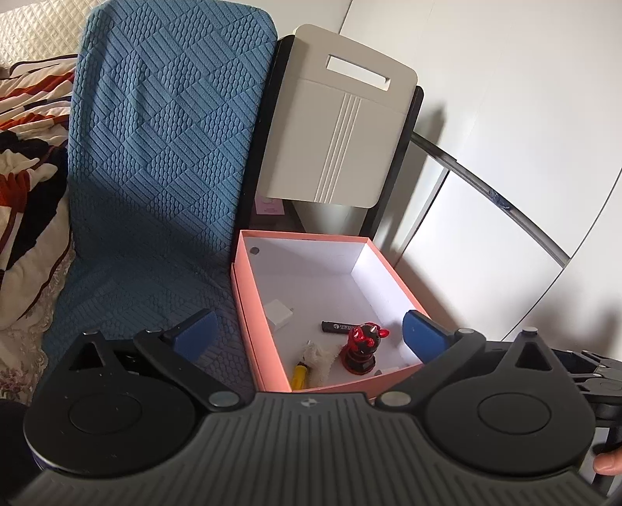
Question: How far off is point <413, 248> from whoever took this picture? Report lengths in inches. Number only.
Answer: 29.5

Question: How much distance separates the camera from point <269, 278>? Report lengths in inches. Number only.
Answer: 25.1

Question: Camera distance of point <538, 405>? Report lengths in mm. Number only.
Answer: 46

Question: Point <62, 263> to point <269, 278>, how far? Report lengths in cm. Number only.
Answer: 45.0

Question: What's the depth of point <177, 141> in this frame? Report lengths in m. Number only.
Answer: 0.451

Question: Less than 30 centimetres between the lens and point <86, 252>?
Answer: no

